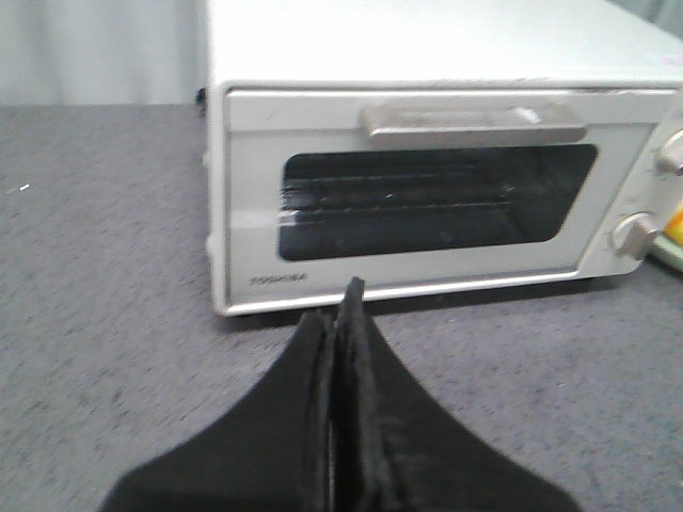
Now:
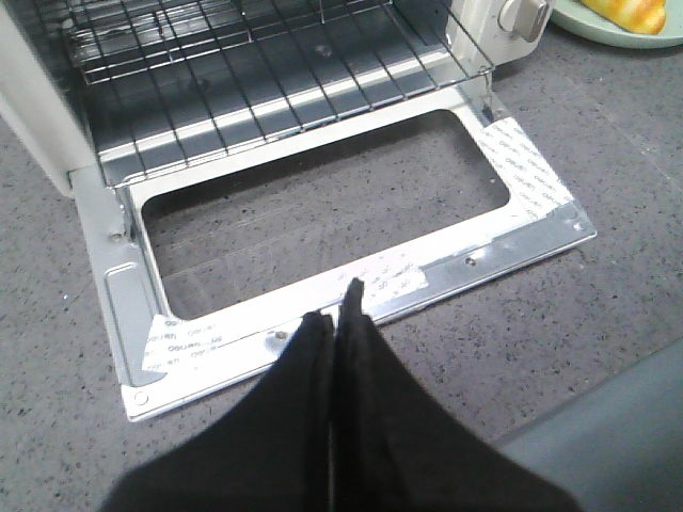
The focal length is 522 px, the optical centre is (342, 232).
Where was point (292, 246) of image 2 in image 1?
hidden
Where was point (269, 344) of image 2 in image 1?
hidden
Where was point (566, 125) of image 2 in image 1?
[663, 343]
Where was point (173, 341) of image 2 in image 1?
hidden
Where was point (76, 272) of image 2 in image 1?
[199, 382]
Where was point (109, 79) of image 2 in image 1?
hidden
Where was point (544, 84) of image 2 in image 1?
[640, 303]
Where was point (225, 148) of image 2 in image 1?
hidden
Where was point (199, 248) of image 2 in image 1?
hidden
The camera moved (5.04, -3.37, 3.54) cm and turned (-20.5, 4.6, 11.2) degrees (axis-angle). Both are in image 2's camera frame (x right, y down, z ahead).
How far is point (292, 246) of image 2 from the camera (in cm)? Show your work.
In image 1: hidden, so can't triangulate
Depth ≈ 34.9 cm
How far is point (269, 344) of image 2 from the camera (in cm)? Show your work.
In image 1: hidden, so can't triangulate
Depth ≈ 27.9 cm
